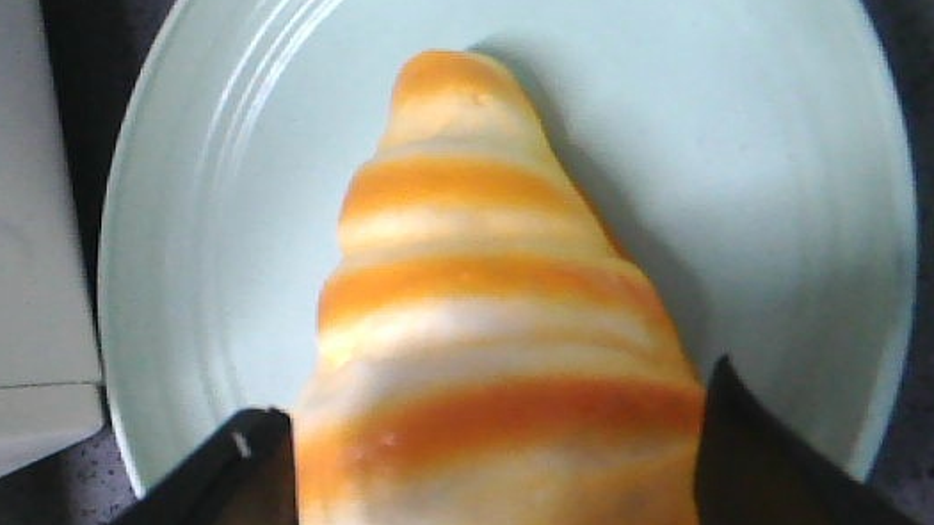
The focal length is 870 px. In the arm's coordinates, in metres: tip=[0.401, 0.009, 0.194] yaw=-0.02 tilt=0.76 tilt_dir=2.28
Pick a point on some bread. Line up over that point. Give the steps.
Bread: pixel (500, 411)
Where the gripper would land: (542, 459)
Gap right in the image: about -0.006 m
Gap up in the image: about 0.007 m
Image right, in the arm's axes = (cos(yaw), sin(yaw)) = (cos(-0.02), sin(-0.02)) = (1.000, -0.020)
Image up, in the arm's axes = (-sin(yaw), cos(yaw)) = (0.020, 1.000)
Move = gap right * image right + gap up * image up = -0.006 * (1.000, -0.020) + 0.007 * (0.020, 1.000) = (-0.006, 0.007) m
Target = tip + move = (0.401, 0.009) + (-0.006, 0.007) = (0.395, 0.016) m
Distance to move = sqrt((-0.006)^2 + 0.007^2) = 0.009 m
Lined up already (within 0.02 m)? 0.009 < 0.02, so yes
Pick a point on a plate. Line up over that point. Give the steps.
Plate: pixel (685, 32)
Where the gripper would land: (542, 459)
Gap right in the image: about 0.008 m
Gap up in the image: about 0.080 m
Image right, in the arm's axes = (cos(yaw), sin(yaw)) = (cos(-0.02), sin(-0.02)) = (1.000, -0.020)
Image up, in the arm's axes = (-sin(yaw), cos(yaw)) = (0.020, 1.000)
Move = gap right * image right + gap up * image up = 0.008 * (1.000, -0.020) + 0.080 * (0.020, 1.000) = (0.010, 0.080) m
Target = tip + move = (0.401, 0.009) + (0.010, 0.080) = (0.411, 0.089) m
Distance to move = sqrt(0.010^2 + 0.080^2) = 0.081 m
Lined up already (within 0.02 m)? 0.081 >= 0.02, so no
